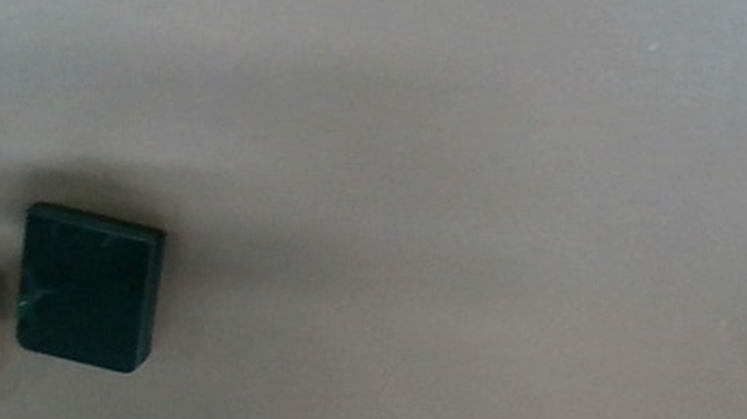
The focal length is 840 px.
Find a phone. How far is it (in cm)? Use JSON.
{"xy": [94, 287], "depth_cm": 45.1}
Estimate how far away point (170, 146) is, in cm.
44.7
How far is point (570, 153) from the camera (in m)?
0.432
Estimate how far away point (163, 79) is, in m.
0.438
